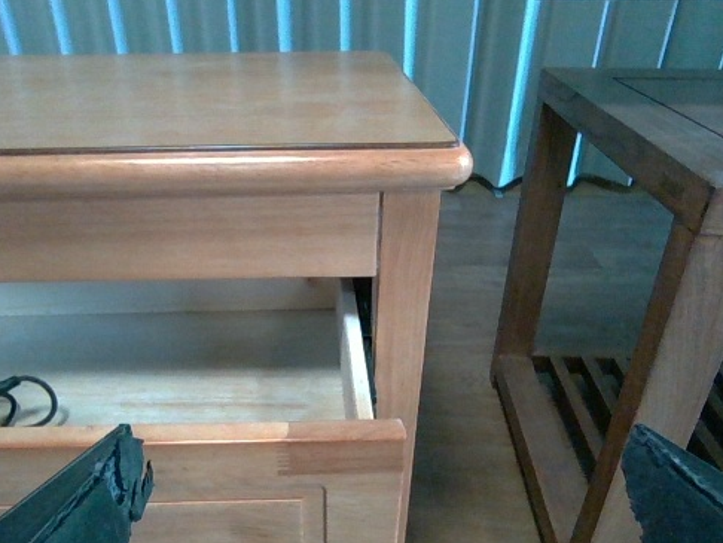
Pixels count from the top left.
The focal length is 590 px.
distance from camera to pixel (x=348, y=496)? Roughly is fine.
12 inches
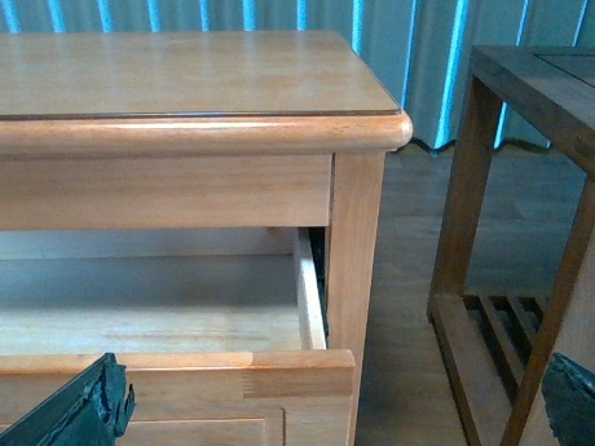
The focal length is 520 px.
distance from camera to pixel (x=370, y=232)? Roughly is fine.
16 inches
